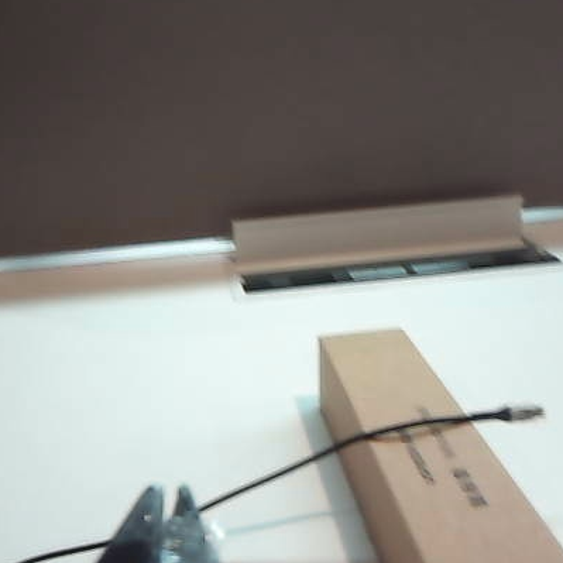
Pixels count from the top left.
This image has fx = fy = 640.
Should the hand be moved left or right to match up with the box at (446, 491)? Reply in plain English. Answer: With respect to the fingers, the box at (446, 491) is located on the right.
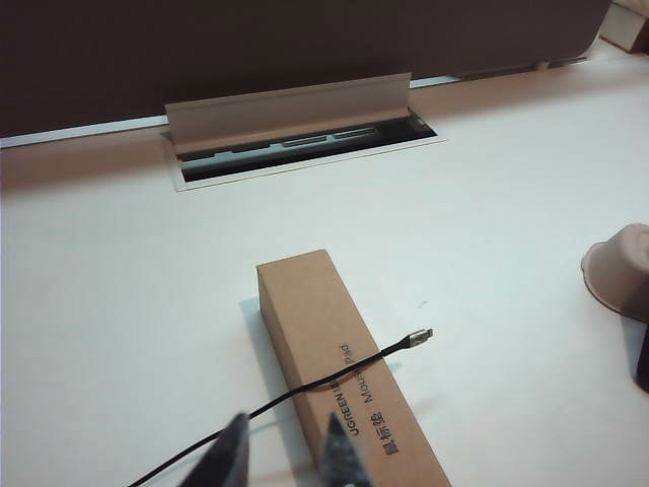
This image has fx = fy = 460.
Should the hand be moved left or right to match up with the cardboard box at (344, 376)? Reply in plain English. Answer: With respect to the fingers, the cardboard box at (344, 376) is located on the right.
